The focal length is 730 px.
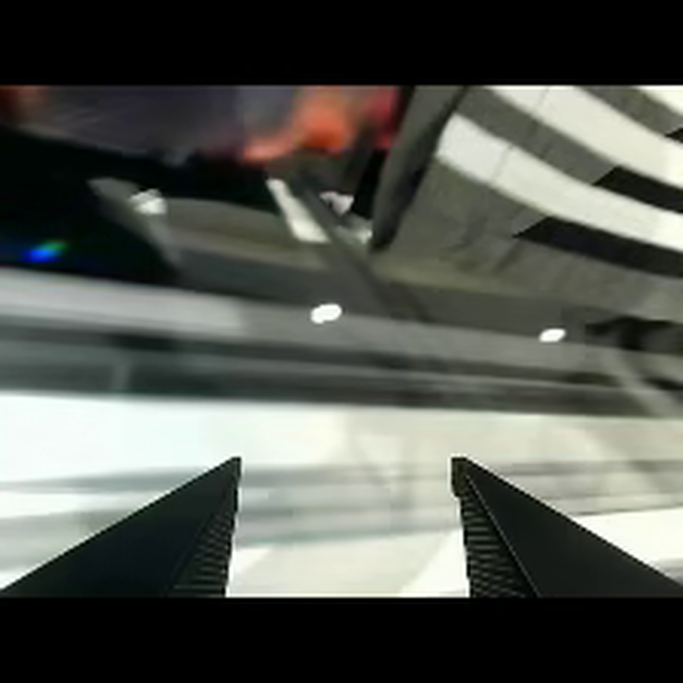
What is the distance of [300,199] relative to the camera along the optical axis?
0.197 metres

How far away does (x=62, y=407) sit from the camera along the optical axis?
0.667ft

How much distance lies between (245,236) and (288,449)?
0.083 m

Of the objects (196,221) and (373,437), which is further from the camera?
(373,437)

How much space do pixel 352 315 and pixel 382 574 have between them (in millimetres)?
143

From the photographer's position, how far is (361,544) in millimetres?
299

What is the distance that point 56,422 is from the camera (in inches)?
8.08

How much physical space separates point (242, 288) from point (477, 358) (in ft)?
0.317

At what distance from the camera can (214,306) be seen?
20.6cm

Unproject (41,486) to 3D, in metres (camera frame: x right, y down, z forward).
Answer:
(-0.082, 0.039, 0.216)

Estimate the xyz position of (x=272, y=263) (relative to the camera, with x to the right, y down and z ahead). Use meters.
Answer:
(-0.013, -0.025, 0.206)

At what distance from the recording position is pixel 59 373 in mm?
199

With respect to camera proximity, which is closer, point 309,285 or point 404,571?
point 309,285

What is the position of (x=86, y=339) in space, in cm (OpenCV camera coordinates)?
(-6.2, -0.4, 19.5)

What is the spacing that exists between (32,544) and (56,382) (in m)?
0.061

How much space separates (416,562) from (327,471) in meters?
0.088

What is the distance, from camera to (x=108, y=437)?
0.707ft

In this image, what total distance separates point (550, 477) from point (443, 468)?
65 millimetres

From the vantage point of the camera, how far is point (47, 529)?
226 millimetres

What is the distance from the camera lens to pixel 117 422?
214mm
